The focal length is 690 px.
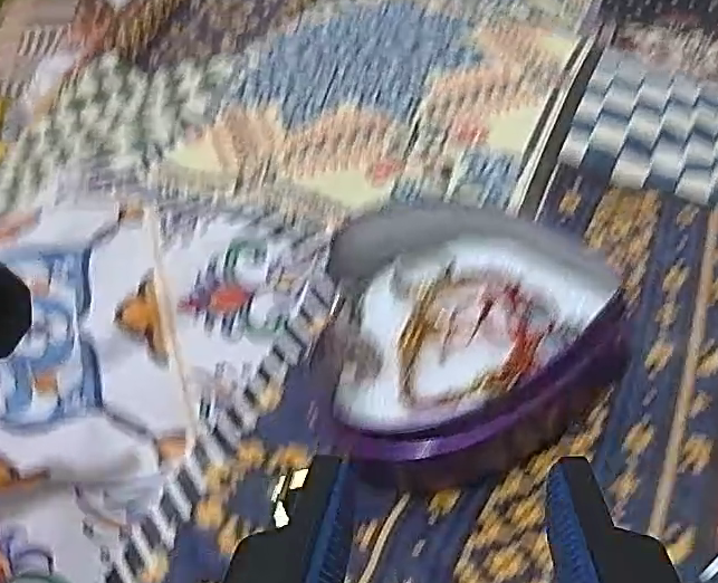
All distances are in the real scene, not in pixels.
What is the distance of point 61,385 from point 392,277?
125 millimetres

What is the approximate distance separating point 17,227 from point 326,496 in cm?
23.1

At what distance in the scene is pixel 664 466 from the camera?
0.593ft

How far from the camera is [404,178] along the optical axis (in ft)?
0.964

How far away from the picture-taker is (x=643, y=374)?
20.8 cm

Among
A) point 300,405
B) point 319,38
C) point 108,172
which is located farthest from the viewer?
point 319,38

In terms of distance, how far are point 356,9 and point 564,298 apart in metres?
0.259

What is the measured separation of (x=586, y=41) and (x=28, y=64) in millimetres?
893

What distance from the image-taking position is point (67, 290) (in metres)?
0.257

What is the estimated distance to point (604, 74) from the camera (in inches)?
12.71

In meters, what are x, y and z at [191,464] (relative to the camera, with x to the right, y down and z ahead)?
(-0.054, 0.054, 0.211)

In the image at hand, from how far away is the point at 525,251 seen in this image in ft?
0.732

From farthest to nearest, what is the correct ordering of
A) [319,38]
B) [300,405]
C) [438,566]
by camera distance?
1. [319,38]
2. [300,405]
3. [438,566]

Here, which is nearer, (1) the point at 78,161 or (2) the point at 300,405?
(2) the point at 300,405

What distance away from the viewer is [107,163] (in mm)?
316

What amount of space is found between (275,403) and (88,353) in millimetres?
74

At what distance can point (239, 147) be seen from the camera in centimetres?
32.4

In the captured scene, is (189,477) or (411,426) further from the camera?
(189,477)

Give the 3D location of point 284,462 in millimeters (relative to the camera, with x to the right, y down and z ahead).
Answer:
(-24, 54, 212)

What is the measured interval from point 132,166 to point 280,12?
254mm

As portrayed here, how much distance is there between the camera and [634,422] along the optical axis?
0.643ft

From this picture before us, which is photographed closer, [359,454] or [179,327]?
[359,454]

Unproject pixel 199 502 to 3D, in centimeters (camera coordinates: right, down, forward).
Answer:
(-5.0, 6.4, 20.2)
